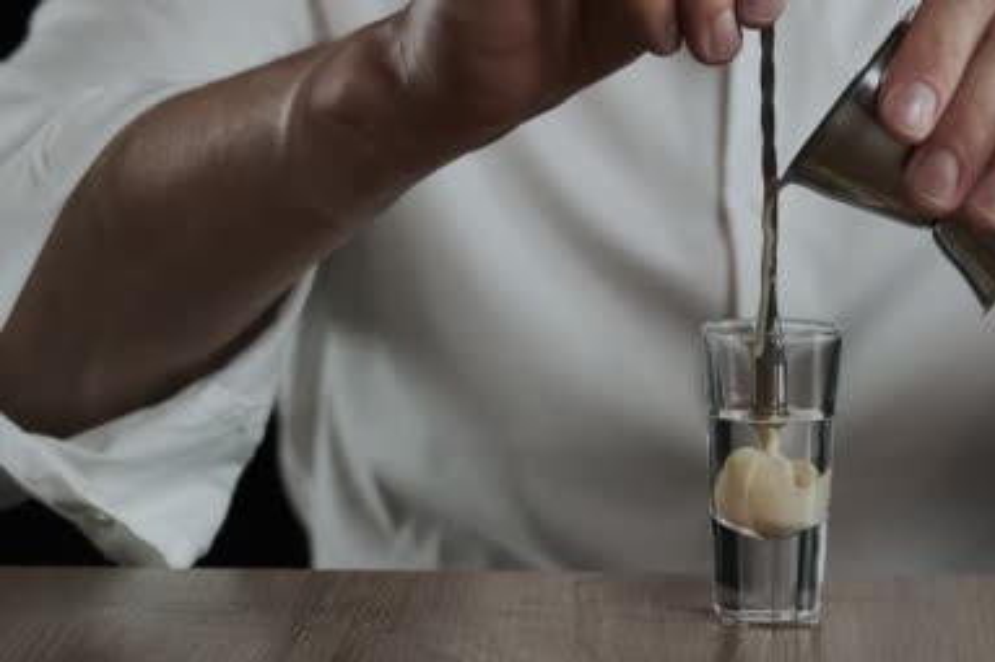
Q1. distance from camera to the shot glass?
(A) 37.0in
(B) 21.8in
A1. (A) 37.0in

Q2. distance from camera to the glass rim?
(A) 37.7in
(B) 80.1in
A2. (A) 37.7in

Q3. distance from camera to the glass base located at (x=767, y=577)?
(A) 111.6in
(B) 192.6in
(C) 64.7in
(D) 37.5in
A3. (D) 37.5in

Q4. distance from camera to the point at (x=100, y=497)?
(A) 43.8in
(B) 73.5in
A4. (A) 43.8in

